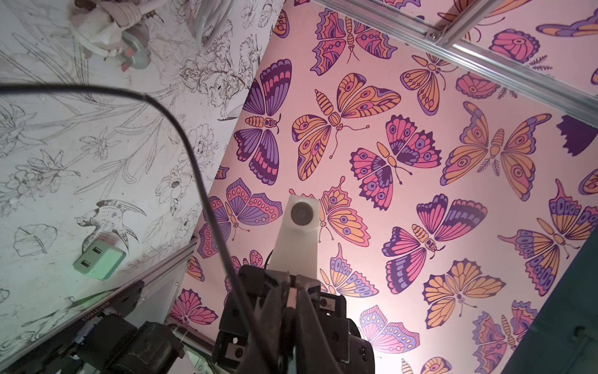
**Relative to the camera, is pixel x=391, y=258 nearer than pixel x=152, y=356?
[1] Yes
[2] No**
2

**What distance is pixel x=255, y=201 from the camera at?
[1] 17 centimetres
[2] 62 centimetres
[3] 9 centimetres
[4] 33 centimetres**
2

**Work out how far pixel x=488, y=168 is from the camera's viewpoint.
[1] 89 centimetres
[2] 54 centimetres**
2

